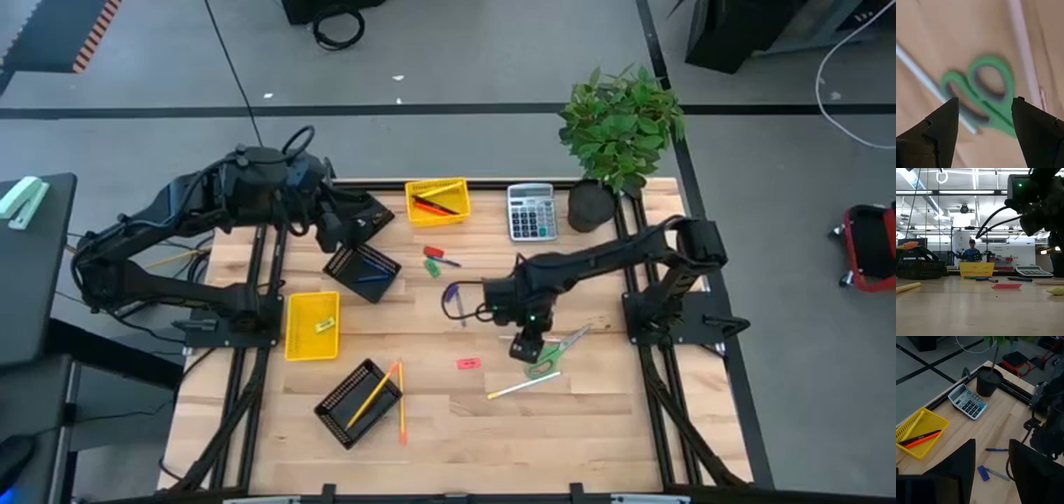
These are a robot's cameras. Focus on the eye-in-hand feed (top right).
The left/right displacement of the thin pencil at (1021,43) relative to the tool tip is 29 mm right.
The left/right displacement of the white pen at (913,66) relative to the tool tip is 70 mm left.
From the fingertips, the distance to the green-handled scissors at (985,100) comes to 57 mm.
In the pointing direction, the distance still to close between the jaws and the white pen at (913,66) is 70 mm.
